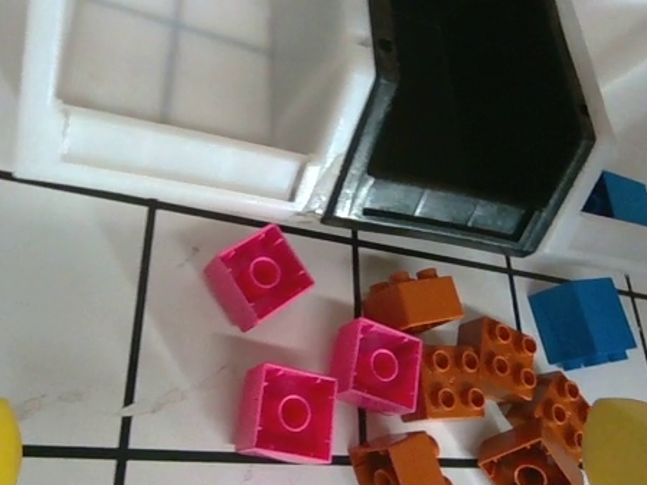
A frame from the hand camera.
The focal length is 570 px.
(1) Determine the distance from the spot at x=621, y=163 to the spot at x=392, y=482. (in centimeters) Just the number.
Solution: 27.6
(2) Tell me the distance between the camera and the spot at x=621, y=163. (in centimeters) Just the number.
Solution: 38.4
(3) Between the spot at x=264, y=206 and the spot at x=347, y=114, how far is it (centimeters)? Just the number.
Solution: 5.0
